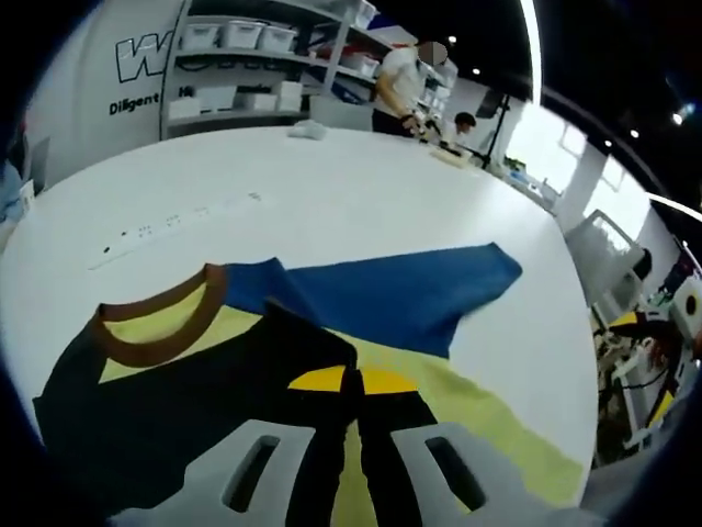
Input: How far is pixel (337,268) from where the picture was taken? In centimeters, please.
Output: 22.9 cm
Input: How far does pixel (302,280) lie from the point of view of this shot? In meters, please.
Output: 0.206 m
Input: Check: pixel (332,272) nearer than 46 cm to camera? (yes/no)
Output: Yes
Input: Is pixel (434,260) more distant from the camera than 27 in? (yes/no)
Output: No
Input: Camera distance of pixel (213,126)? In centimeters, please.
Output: 167.0 cm
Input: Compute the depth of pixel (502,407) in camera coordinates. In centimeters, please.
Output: 14.4 cm
